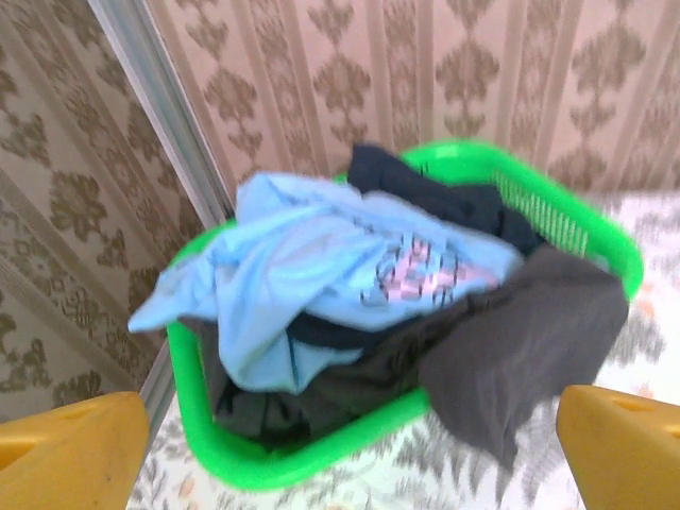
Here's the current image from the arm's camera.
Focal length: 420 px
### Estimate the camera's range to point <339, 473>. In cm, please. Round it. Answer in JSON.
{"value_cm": 34}

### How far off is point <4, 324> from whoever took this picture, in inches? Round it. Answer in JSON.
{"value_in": 13}

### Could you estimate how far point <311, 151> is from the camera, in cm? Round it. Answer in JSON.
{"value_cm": 55}

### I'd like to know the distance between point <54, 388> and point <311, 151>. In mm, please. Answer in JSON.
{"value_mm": 387}

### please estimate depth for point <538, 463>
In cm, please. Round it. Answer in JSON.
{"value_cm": 32}

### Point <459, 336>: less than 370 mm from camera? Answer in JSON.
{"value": true}

